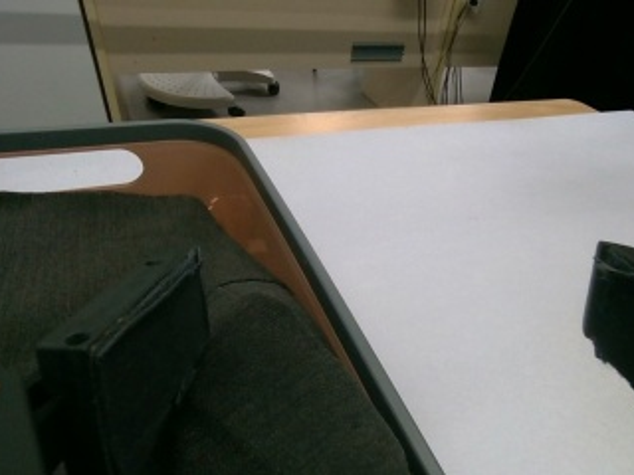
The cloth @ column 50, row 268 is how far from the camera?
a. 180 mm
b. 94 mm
a
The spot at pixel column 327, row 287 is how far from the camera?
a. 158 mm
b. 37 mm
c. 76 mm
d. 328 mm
a
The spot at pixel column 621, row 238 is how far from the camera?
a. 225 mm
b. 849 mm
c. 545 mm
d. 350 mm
d
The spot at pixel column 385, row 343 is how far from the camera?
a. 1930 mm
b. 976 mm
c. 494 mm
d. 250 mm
d
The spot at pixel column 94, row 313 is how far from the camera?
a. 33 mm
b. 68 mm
b
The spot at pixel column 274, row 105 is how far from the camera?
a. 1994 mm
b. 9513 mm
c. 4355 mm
a
